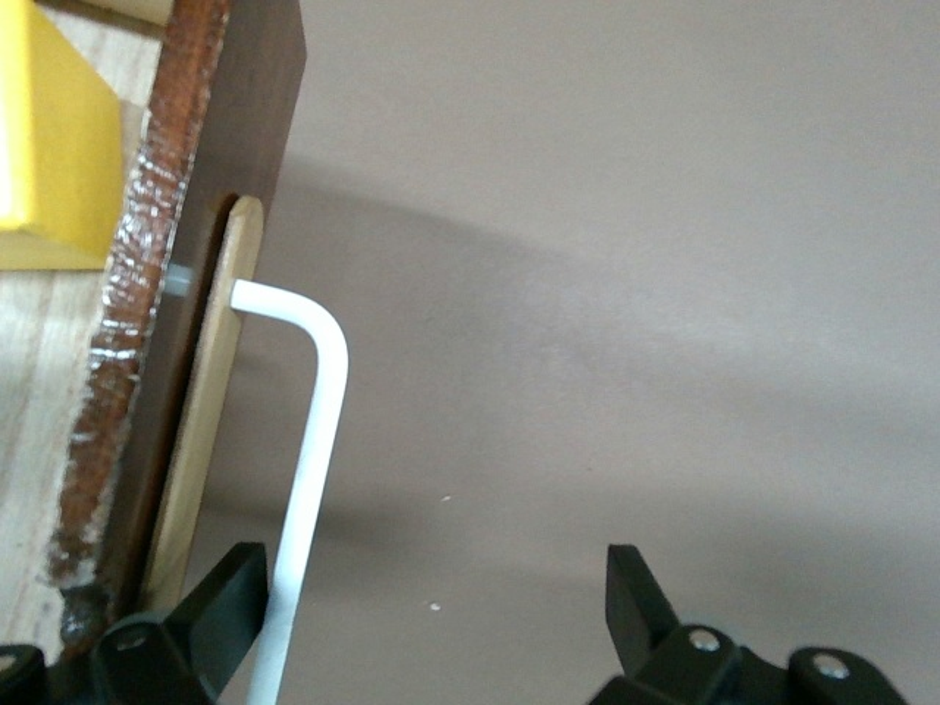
1. What is the distance that the fingertips are from the yellow block seen at x=60, y=110 (millimetres)?
161
